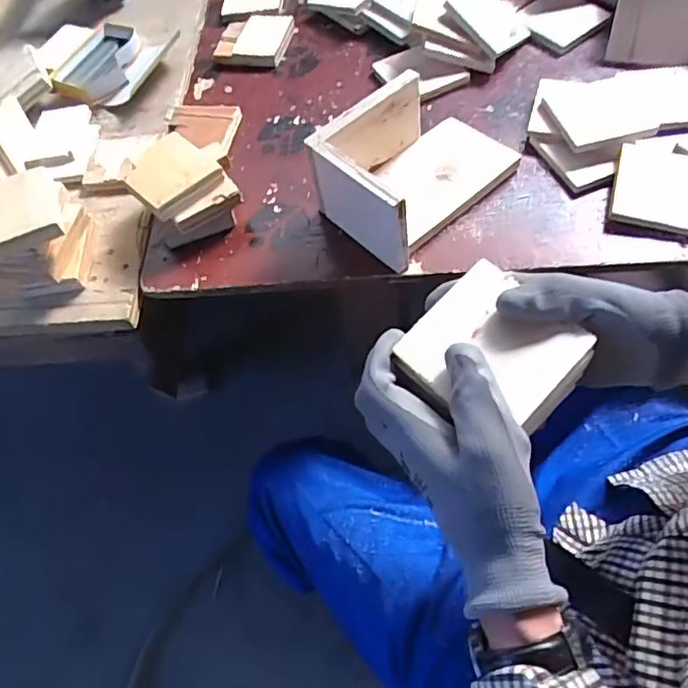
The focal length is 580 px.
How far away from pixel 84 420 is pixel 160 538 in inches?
14.96

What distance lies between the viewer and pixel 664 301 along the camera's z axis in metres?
0.374

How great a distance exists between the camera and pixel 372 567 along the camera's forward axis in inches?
21.13

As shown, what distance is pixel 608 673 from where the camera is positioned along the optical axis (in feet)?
1.272

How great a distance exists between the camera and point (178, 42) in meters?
0.767

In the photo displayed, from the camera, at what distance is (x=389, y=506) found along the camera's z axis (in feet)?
1.947

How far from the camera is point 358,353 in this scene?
1355mm

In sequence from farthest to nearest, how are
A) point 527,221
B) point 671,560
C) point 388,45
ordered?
point 388,45 → point 527,221 → point 671,560

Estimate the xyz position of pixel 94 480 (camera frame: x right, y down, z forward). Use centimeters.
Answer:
(-62.1, 34.1, 145.2)

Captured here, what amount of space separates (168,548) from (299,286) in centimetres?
119.6

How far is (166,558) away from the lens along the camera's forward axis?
1539mm

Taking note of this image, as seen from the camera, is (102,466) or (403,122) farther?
(102,466)

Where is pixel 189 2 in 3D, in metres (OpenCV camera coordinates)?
(-0.221, -0.489, 0.836)

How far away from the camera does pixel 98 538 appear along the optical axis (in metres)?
1.469

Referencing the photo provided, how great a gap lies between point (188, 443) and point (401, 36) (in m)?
1.116

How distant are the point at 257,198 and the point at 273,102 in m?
0.175

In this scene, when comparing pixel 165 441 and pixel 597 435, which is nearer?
pixel 597 435

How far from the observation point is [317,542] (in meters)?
0.580

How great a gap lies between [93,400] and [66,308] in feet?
2.865

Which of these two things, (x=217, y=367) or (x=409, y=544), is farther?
(x=217, y=367)

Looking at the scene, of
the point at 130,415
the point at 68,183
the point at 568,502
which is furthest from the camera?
the point at 130,415

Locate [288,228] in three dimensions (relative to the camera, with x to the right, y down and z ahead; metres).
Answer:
(-0.059, -0.123, 0.621)

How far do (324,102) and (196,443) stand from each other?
3.378 ft
